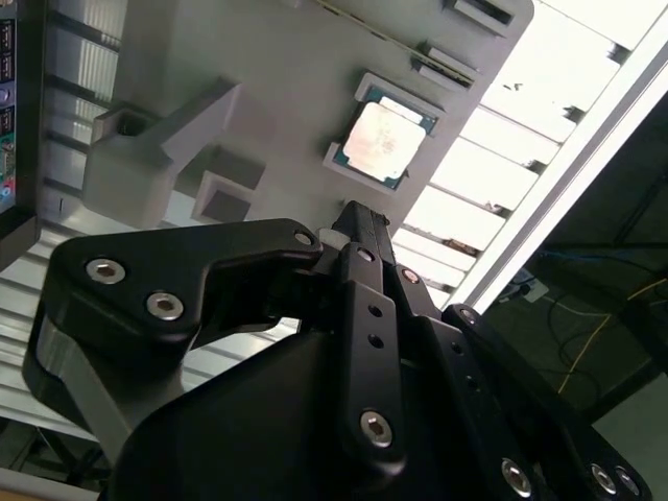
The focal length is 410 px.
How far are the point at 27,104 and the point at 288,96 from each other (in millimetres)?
168

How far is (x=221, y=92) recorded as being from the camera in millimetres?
243

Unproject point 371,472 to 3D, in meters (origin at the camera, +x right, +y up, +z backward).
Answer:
(0.005, -0.031, -0.058)

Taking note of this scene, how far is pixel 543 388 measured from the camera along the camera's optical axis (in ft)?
0.326

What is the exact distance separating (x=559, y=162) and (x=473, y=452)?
0.904 ft

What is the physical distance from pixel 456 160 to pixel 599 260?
120.3 centimetres

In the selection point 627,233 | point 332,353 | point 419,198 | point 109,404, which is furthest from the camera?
point 627,233

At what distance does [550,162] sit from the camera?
289 mm

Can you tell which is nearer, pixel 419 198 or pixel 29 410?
pixel 419 198

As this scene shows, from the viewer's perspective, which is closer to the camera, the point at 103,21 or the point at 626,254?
the point at 103,21

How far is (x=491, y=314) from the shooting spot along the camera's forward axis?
140.7cm

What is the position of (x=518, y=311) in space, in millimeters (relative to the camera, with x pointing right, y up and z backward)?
(630, -214, -1394)

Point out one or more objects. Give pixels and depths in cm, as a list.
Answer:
- cpu [383, 141]: 26.4 cm
- grey tray [283, 85]: 26.2 cm

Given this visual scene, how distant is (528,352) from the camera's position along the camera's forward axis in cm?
149.9

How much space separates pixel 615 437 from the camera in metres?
1.596

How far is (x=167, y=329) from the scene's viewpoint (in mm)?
67

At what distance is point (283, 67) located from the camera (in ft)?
0.842

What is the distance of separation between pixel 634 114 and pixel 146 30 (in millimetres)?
315
